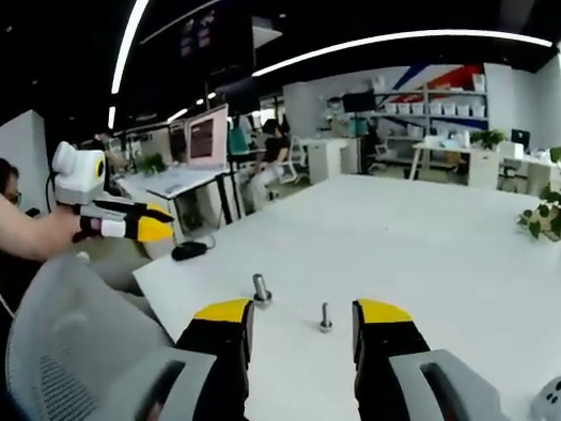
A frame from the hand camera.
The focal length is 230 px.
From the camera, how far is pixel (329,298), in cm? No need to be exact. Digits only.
40
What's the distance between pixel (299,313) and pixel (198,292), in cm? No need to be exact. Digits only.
23
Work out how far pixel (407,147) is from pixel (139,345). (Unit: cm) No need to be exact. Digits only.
581
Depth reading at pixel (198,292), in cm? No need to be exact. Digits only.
46
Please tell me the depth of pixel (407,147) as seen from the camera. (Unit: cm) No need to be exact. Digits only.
472
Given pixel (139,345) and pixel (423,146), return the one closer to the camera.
pixel (139,345)
